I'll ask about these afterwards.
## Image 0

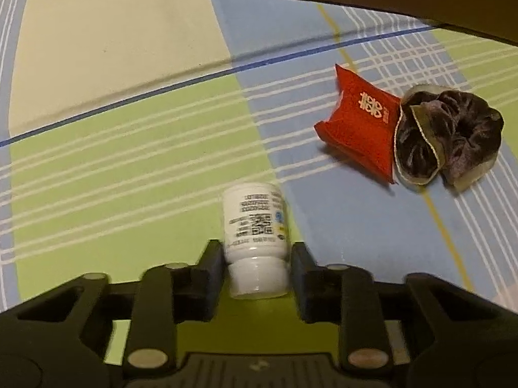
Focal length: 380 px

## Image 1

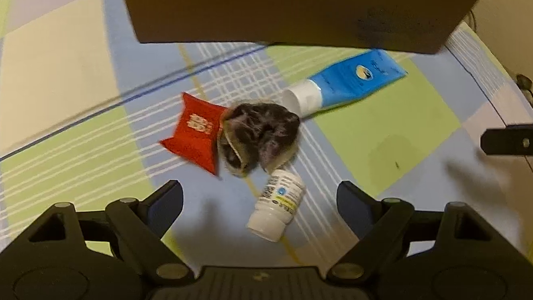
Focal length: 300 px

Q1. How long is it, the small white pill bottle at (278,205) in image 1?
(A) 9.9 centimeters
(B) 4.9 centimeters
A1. B

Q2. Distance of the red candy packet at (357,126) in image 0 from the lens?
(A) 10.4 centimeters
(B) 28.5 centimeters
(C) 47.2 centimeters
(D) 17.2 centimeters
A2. D

